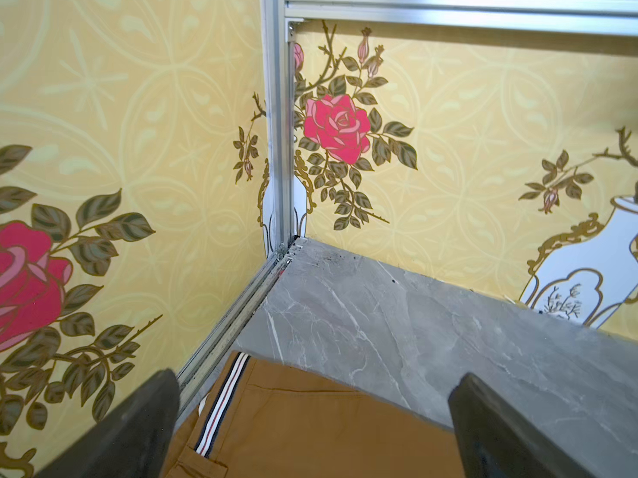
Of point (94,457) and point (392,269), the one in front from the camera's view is point (94,457).
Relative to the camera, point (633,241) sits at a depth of 43 centimetres.
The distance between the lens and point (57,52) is 21 centimetres.
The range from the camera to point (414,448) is 34 centimetres.
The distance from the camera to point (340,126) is 50 centimetres.
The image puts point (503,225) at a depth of 48 centimetres.
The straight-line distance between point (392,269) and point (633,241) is 34 centimetres.
